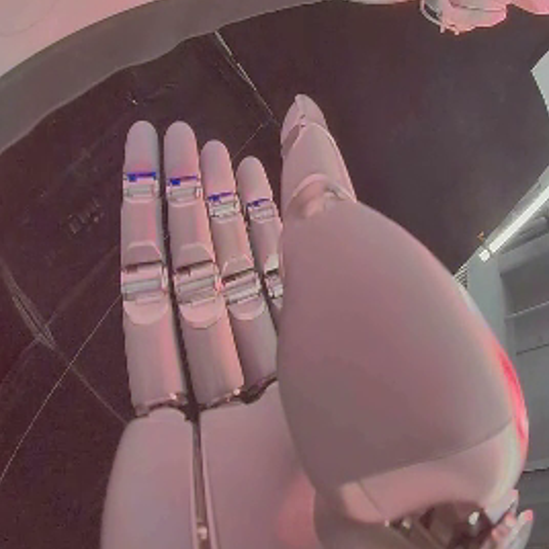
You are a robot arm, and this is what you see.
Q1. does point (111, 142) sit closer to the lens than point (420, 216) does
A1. yes

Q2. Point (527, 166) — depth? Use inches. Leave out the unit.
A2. 30

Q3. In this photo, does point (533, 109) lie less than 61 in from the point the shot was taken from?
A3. yes

